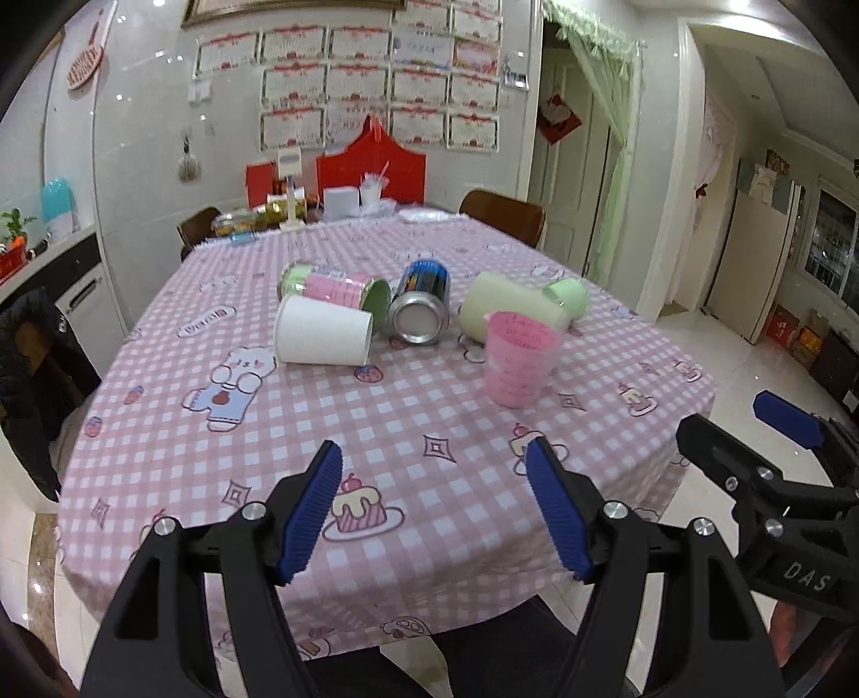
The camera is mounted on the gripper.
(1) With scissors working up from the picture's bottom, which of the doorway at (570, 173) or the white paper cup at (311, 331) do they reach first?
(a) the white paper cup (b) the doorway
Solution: a
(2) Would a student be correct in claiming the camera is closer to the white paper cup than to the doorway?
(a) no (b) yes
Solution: b
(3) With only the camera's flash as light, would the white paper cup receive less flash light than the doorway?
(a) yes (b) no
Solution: b
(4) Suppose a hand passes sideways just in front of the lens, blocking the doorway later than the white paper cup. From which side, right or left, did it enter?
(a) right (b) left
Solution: b
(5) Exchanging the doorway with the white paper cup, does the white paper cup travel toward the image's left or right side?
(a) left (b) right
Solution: b
